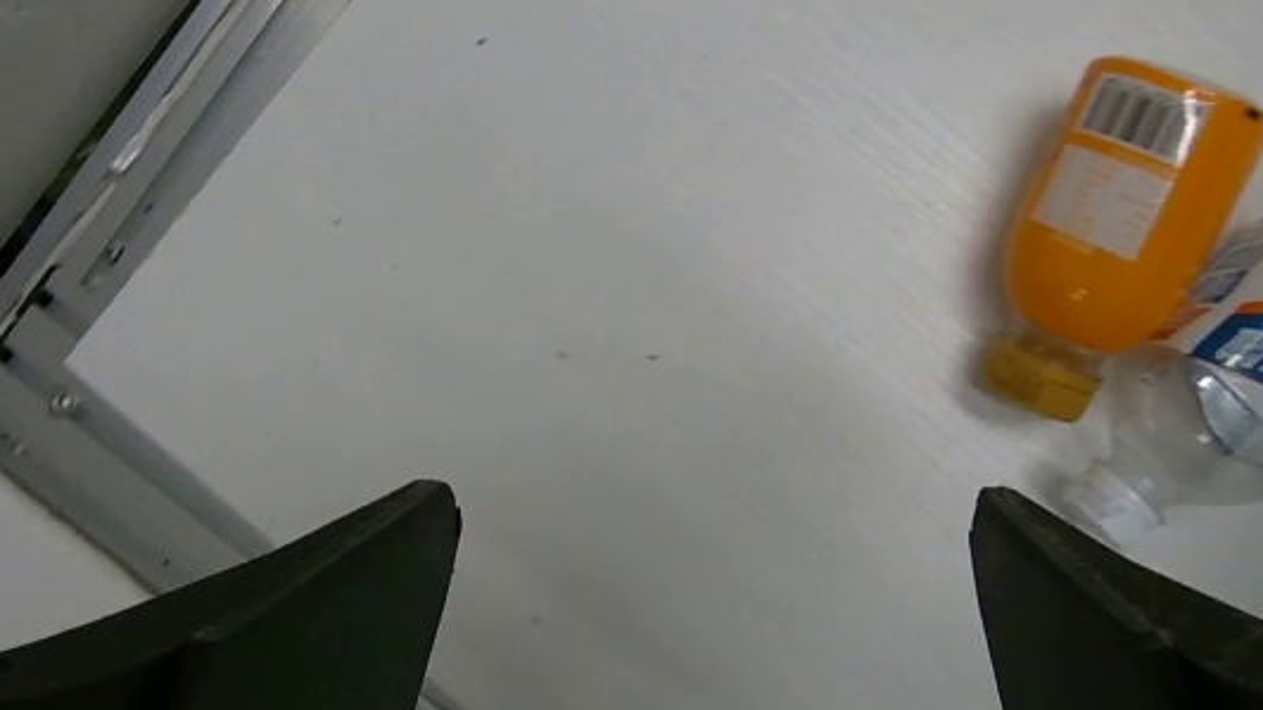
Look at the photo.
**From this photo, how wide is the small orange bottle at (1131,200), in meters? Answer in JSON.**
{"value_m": 0.060}

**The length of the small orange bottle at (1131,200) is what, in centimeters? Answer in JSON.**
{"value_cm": 11.3}

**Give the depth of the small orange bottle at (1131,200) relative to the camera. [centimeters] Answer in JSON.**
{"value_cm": 29.0}

